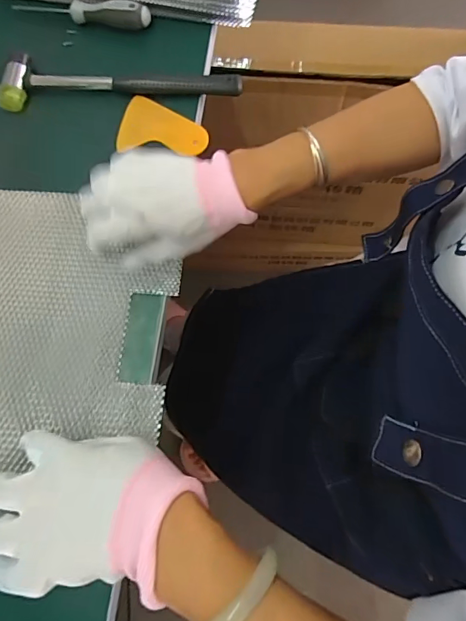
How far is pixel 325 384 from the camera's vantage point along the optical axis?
0.500m

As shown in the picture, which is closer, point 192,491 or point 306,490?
point 192,491

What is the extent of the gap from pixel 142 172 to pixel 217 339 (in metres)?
0.305

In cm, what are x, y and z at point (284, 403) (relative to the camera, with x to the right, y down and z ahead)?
(6.1, 10.3, 52.9)

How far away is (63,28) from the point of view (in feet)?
1.470

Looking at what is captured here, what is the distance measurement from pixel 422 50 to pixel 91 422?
73.3 centimetres

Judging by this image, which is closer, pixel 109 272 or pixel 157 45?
pixel 109 272

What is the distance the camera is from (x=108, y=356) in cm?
38.2

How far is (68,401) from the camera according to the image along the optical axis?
37.7cm

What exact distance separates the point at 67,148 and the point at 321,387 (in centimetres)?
38.7

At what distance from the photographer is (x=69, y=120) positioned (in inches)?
17.64

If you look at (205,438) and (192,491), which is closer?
(192,491)

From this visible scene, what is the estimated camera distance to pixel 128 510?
0.294 metres

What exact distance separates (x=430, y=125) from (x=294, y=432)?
0.355 m

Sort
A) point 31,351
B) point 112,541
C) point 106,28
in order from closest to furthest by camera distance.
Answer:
point 112,541 → point 31,351 → point 106,28

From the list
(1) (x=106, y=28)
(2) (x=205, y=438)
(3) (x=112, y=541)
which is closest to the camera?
(3) (x=112, y=541)

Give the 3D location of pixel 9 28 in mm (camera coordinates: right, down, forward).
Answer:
(-248, -312, 446)

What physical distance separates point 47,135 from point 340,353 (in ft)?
1.306

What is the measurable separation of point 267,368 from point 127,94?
1.142 feet

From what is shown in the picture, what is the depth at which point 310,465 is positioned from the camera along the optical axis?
50.8 centimetres

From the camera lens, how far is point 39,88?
1.403 ft

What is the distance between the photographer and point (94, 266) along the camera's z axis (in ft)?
1.287

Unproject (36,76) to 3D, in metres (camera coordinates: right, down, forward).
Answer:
(-0.202, -0.241, 0.421)
